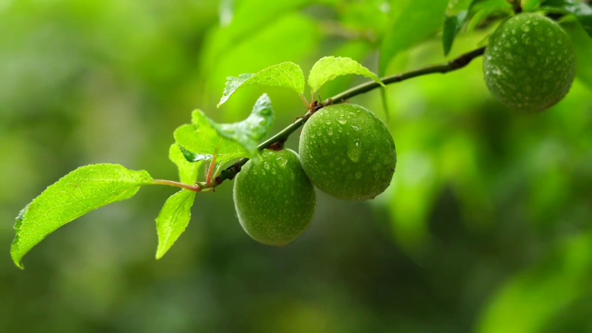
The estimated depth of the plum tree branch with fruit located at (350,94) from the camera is 26.1 cm.
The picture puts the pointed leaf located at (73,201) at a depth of 24.7 cm.
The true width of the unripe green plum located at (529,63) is 3.0 cm.
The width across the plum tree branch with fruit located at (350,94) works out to 0.3 cm.
